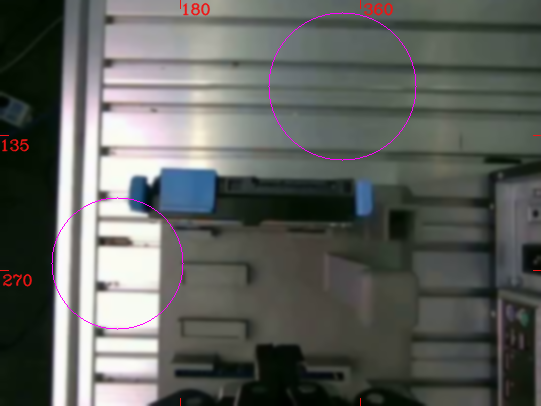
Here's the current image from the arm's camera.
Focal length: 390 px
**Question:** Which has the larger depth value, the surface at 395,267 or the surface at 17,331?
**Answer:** The surface at 17,331 is farther.

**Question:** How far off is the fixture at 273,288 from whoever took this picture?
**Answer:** The fixture at 273,288 sits about 33.4 centimetres away.

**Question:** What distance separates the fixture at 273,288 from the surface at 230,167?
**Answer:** Around 11.3 centimetres, point to point.

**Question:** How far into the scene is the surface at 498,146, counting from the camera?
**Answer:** The depth is 36.2 centimetres.

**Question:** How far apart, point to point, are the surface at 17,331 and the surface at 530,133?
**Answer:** They're about 132.6 centimetres apart.

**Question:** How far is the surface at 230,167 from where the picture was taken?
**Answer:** The depth is 34.9 centimetres.

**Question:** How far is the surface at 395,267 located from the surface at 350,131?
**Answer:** It comes to 12.5 centimetres.

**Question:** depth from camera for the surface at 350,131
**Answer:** Maybe 35.5 centimetres.

